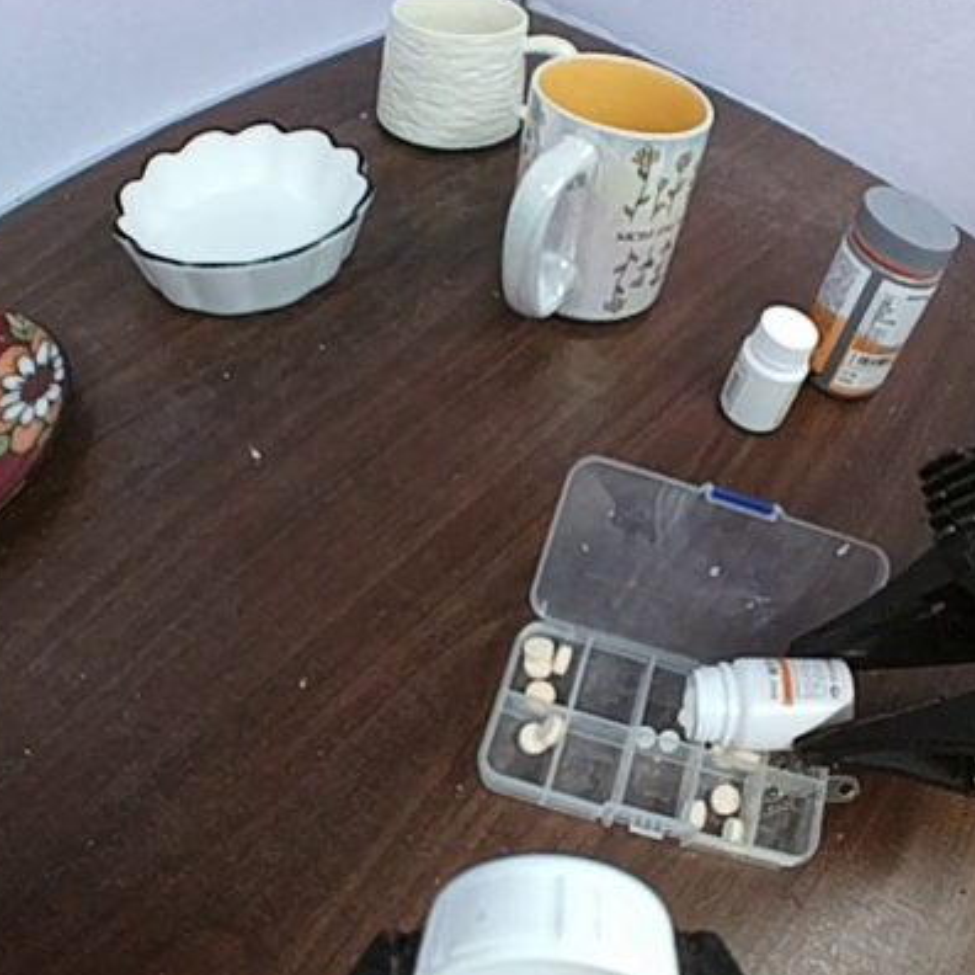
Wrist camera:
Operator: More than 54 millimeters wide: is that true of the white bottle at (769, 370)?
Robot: No.
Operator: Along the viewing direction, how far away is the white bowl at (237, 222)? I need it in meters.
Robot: Approximately 0.428 meters.
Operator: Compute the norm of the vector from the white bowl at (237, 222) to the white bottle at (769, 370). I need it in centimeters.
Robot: Approximately 30.2 centimeters.
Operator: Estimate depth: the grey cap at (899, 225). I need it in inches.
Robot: Approximately 13.6 inches.
